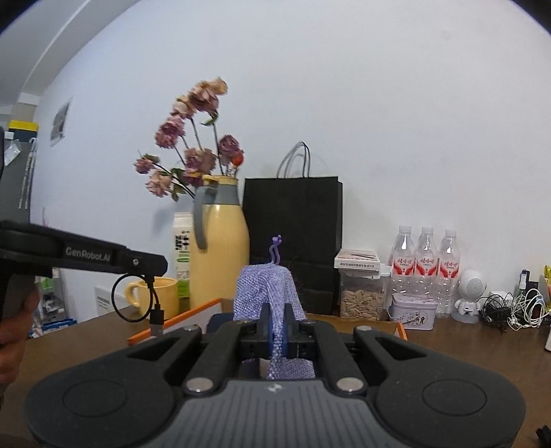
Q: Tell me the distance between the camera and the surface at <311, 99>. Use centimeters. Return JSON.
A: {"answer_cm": 65}
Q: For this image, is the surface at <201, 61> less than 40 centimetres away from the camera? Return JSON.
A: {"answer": false}
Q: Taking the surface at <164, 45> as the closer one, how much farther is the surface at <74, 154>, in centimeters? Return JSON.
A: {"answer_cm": 31}
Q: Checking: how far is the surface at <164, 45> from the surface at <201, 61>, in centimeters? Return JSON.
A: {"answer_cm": 33}
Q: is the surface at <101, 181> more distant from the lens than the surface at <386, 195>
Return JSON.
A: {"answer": true}
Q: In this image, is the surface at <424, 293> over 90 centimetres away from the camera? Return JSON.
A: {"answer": false}
